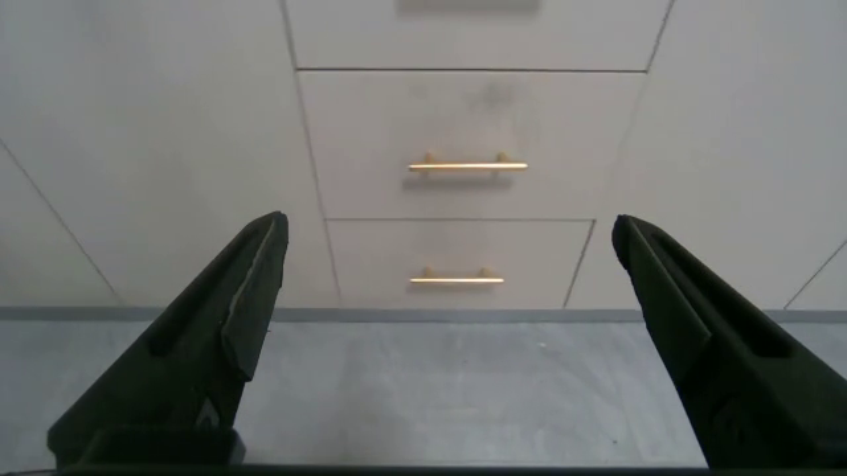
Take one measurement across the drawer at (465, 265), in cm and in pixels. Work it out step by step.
Real span ≈ 39.8 cm
Edges: (335, 265), (576, 265)
Apparent span = 576 − 335 = 241 px
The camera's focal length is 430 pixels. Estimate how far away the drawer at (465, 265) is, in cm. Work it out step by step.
Depth = focal length × real span / apparent span = 430 × 39.8 / 241 = 71.0 cm
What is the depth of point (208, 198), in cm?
61.9
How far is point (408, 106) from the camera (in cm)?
51.5
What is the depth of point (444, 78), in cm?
49.1
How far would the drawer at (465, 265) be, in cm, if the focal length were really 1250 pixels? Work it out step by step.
Depth = focal length × real span / apparent span = 1250 × 39.8 / 241 = 206.4 cm
